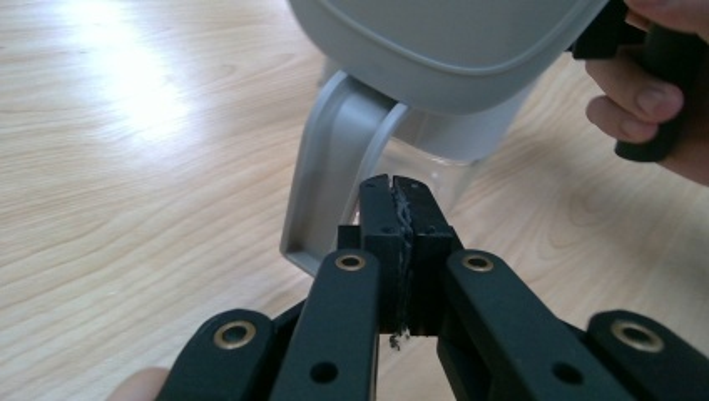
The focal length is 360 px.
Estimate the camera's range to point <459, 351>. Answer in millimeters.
About 75 mm from the camera.

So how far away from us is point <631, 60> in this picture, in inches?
It's about 6.6 in away.

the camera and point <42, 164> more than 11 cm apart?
yes

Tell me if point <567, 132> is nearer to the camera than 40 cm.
yes

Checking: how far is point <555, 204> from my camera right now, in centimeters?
23.2 cm.

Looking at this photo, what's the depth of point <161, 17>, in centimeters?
Somewhere near 27.6 cm.

